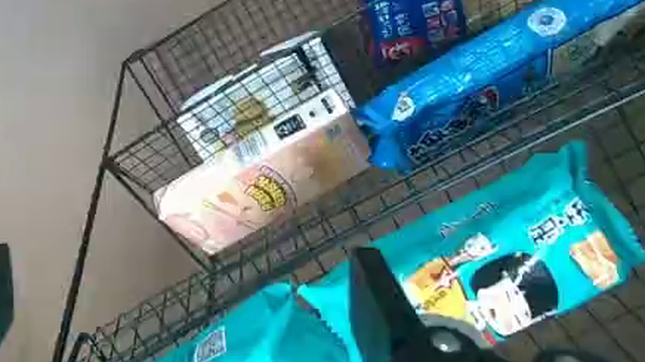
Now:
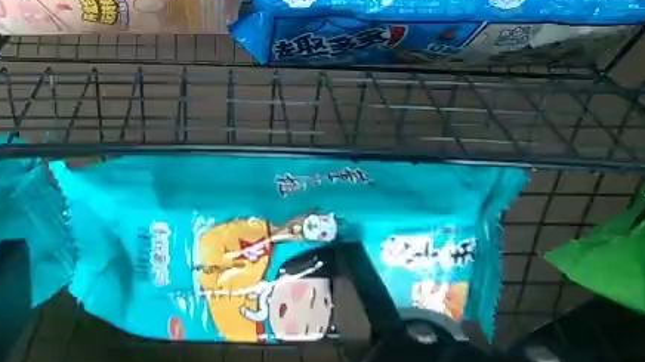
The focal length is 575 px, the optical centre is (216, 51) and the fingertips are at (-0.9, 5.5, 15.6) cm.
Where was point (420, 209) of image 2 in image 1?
[530, 199]
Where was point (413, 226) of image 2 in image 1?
[535, 212]
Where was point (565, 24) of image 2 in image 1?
[612, 17]
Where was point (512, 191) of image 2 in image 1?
[583, 153]
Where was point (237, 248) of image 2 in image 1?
[433, 282]
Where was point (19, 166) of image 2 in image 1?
[280, 297]
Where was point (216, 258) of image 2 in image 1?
[424, 295]
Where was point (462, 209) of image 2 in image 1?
[553, 183]
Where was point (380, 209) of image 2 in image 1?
[506, 213]
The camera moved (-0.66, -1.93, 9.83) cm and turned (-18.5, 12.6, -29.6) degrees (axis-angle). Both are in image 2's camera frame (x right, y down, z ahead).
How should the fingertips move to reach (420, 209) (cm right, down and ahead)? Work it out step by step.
Same point in image 1: (530, 199)
Lens distortion: small
Without the rotation = (530, 199) rotated by (18.5, -12.6, 29.6) degrees = (319, 101)
Shift in y = 101 - 209 = -108 px
Pixels from centre = 101 - 51 = 50 px
Depth = (focal length * move down - pixels from centre * move ahead) / shift = (575 * (-1.93) - 50 * 9.83) / (-108) = (-1109.75 - 491.5) / (-108) = -1601.25 / (-108) = 14.8 cm
Right of the camera = (x - centre x) * depth / focal length = (420 - 216) * 14.8 / 575 = 5.3 cm
Down from the camera = (y - centre y) * depth / focal length = (209 - 51) * 14.8 / 575 = 4.1 cm
From the fingertips = (right, down, depth) - fingertips = (5.3, 4.1, 14.8) - (-0.9, 5.5, 15.6) = (6.2, -1.4, -0.8) cm
Would the fingertips close on that exact spot? no
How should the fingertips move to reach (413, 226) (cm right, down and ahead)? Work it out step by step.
Same point in image 1: (535, 212)
Lens distortion: small
Without the rotation = (535, 212) rotated by (18.5, -12.6, 29.6) degrees = (317, 112)
Shift in y = 112 - 226 = -114 px
Pixels from centre = 112 - 51 = 61 px
Depth = (focal length * move down - pixels from centre * move ahead) / shift = (575 * (-1.93) - 61 * 9.83) / (-114) = (-1109.75 - 599.63) / (-114) = -1709.38 / (-114) = 15.0 cm
Right of the camera = (x - centre x) * depth / focal length = (413 - 216) * 15.0 / 575 = 5.1 cm
Down from the camera = (y - centre y) * depth / focal length = (226 - 51) * 15.0 / 575 = 4.6 cm
From the fingertips = (right, down, depth) - fingertips = (5.1, 4.6, 15.0) - (-0.9, 5.5, 15.6) = (6.0, -0.9, -0.6) cm
Would the fingertips close on that exact spot? no
